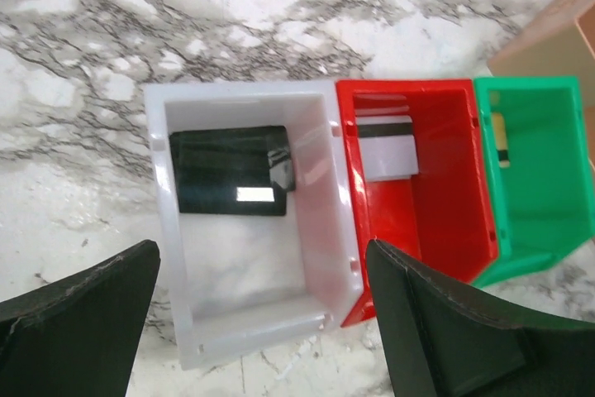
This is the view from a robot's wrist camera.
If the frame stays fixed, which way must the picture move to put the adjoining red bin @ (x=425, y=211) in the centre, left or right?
left
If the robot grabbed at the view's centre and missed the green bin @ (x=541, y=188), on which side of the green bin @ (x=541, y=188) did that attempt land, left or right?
left
